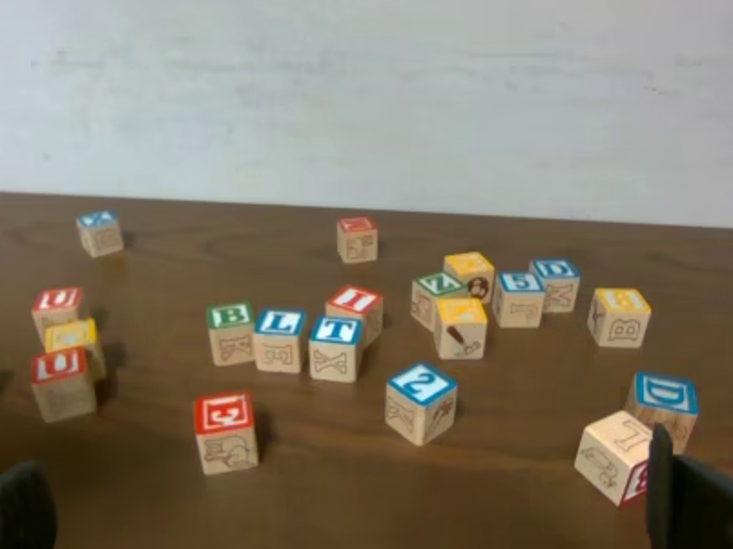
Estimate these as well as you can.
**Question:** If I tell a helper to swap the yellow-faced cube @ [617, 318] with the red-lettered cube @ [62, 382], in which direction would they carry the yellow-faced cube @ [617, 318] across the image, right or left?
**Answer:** left

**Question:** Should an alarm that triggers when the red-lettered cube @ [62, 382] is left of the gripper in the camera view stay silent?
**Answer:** no

